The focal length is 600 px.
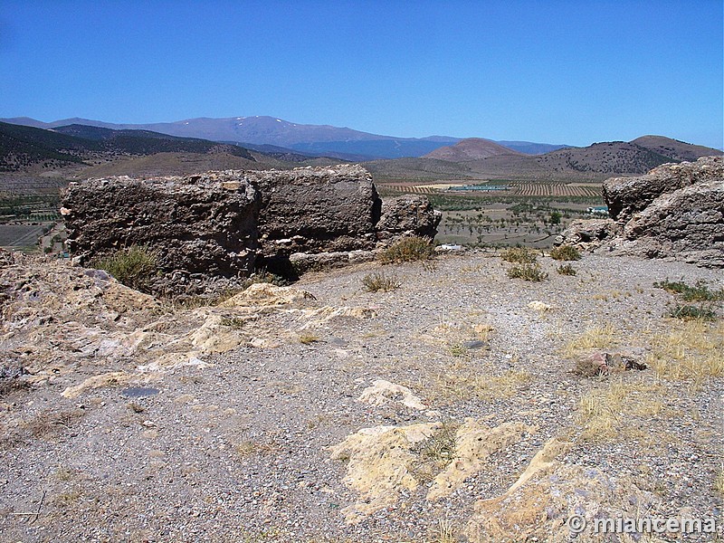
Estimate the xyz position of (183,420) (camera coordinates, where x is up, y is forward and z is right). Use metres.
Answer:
(-1.10, 4.42, -1.32)

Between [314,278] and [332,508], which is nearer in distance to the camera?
[332,508]

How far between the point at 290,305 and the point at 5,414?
344 centimetres

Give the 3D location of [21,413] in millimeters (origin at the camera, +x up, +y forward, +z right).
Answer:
(-1100, 4629, -2645)

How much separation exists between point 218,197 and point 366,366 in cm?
476

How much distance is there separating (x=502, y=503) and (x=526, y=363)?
7.90 ft

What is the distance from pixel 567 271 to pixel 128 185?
21.9ft

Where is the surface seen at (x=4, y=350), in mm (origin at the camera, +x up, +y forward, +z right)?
(-765, 5762, -3450)

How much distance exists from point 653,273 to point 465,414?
620 centimetres

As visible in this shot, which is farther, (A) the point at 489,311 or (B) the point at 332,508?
(A) the point at 489,311

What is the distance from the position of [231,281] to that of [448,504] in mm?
6505

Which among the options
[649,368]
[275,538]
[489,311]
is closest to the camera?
[275,538]

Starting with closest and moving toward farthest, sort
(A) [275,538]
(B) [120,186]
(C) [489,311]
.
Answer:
(A) [275,538], (C) [489,311], (B) [120,186]

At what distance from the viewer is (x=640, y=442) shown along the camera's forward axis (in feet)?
12.2

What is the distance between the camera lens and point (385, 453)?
149 inches

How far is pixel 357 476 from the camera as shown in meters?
3.61

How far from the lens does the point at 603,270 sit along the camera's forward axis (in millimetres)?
9375

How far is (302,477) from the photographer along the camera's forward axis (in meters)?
3.64

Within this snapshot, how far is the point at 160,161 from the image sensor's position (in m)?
51.1

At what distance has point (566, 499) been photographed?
3070mm

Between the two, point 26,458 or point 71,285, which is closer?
point 26,458

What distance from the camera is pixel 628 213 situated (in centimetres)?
1202

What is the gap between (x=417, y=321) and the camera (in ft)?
22.3
